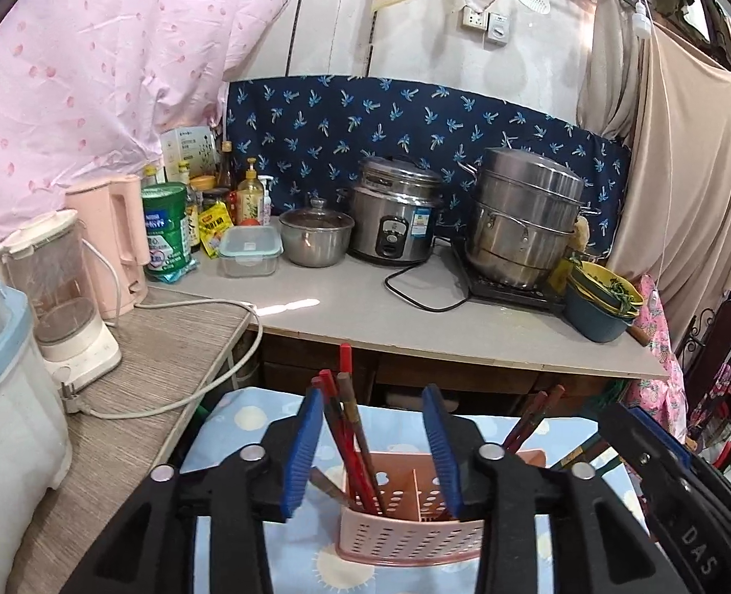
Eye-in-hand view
Would you say the point at (490, 281) lies more than 38 centimeters from where the camera is? Return a boolean.
True
Measure how far the point at (588, 202) and the point at (403, 571) are from each other. A rough figure will do.
115 centimeters
Give the depth of the point at (264, 56) relative to the camera. A rough figure will do.
86 centimeters
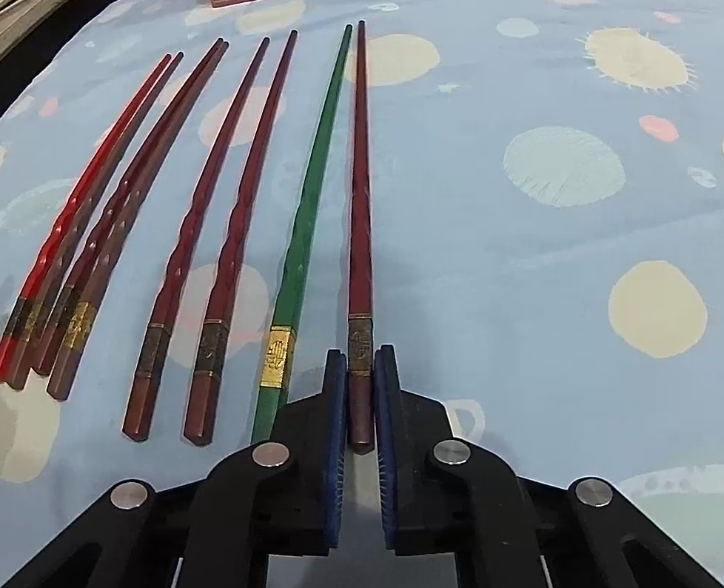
Would you say the green chopstick at (312, 192) lies more than 30 centimeters from where the camera is? Return a boolean.
False
Measure how far the point at (653, 264) and the green chopstick at (312, 192) are from each other. A rough figure will do.
13 centimeters
Give the depth of the point at (633, 455) relative to the camera. A rough figure will do.
10 centimeters
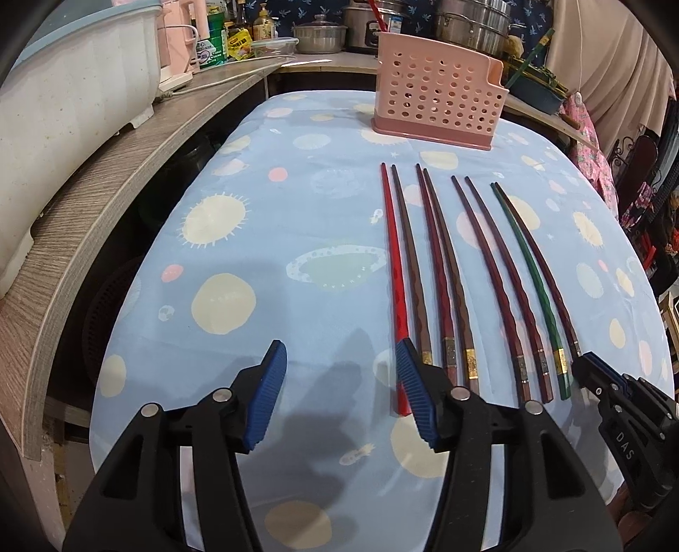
Would you say the point at (503, 88) lies more than 20 centimeters from where the camera is? Return a boolean.
True
Measure how far the blue patterned tablecloth at (254, 178) and the bright red chopstick at (392, 254) are from each other. A rough figure will do.
16 centimeters
Give the depth of the blue patterned tablecloth at (254, 178) relative to the camera. A rough figure will do.
25 centimeters
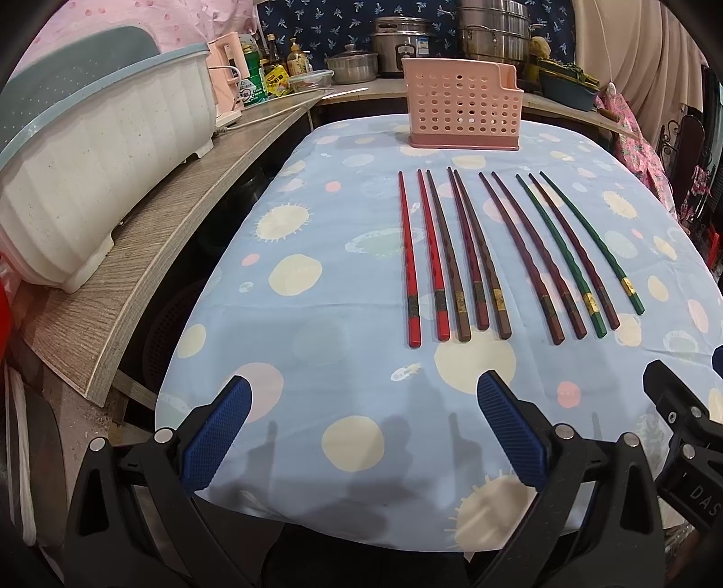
Would you say the point at (216, 372) lies more than 8.2 centimeters from where the camera is? Return a boolean.
True
Measure how far the brown chopstick at (447, 258) and the pink perforated utensil holder at (463, 106) are from each other. A rough figure will do.
27 centimeters
Give the depth of the blue spotted tablecloth at (316, 343) relative to the camera. A rough figure will do.
19 centimeters
